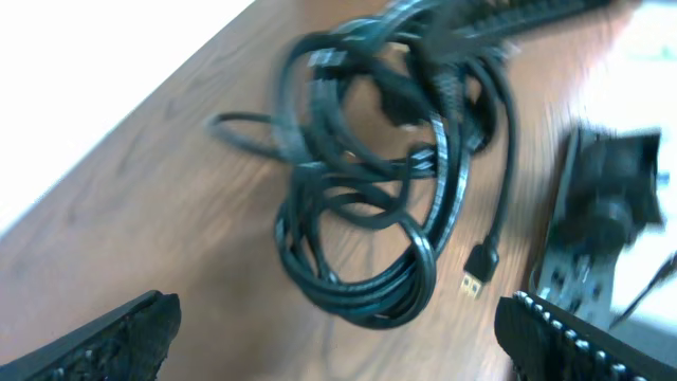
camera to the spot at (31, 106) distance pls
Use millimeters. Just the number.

524

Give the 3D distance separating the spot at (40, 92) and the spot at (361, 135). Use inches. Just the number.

19.9

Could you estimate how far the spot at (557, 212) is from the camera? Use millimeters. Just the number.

413

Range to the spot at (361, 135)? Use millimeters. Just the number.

558

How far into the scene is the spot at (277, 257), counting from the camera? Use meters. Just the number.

0.455

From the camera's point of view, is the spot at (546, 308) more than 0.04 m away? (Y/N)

Y

